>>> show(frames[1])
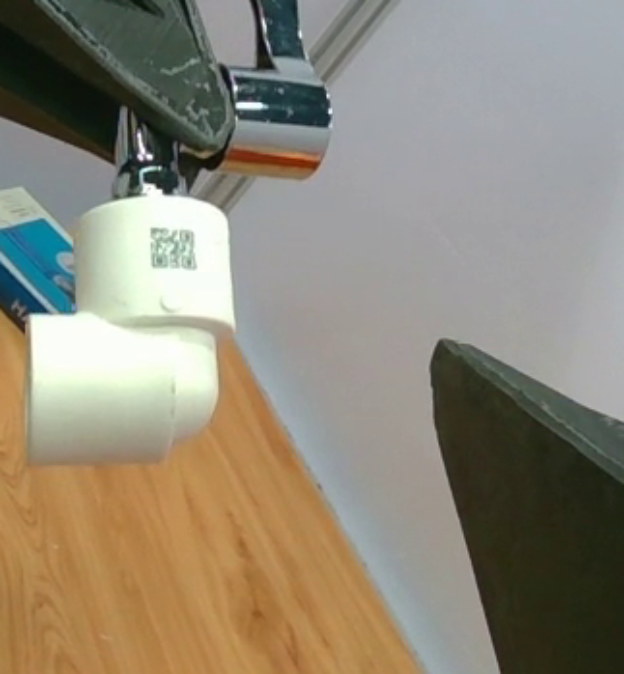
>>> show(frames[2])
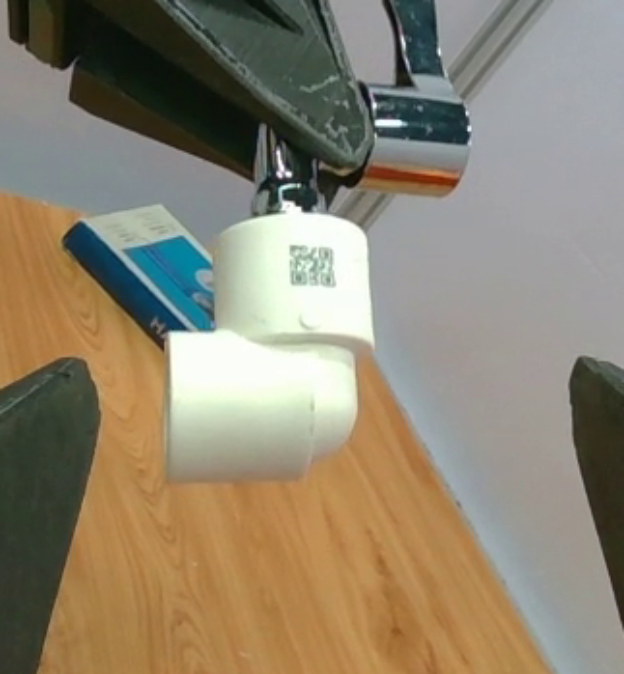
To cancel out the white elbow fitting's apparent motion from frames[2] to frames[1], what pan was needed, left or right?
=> left
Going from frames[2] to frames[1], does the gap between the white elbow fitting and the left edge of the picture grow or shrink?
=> shrink
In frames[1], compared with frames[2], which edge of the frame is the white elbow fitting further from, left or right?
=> right
